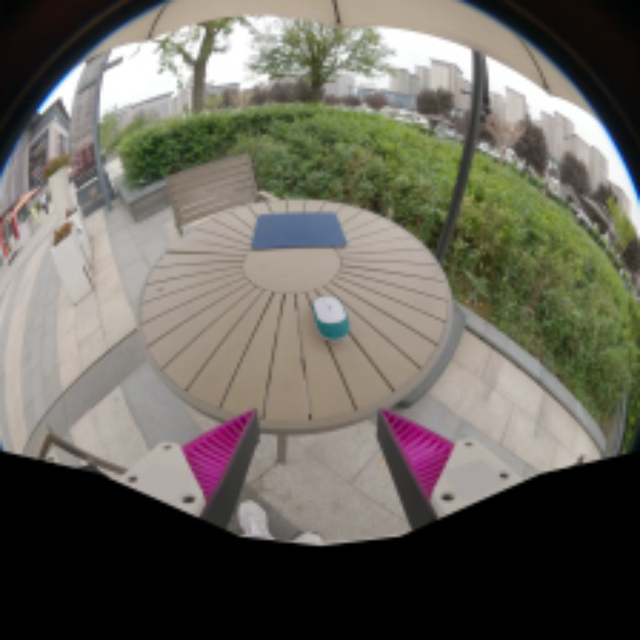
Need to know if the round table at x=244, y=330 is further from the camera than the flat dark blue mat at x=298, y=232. no
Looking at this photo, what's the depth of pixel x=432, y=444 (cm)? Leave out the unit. 10.3
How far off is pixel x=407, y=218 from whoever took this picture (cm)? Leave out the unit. 168.5
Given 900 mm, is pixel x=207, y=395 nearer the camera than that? yes
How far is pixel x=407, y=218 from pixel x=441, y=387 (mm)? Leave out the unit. 1216
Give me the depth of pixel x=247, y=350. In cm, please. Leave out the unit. 42.9
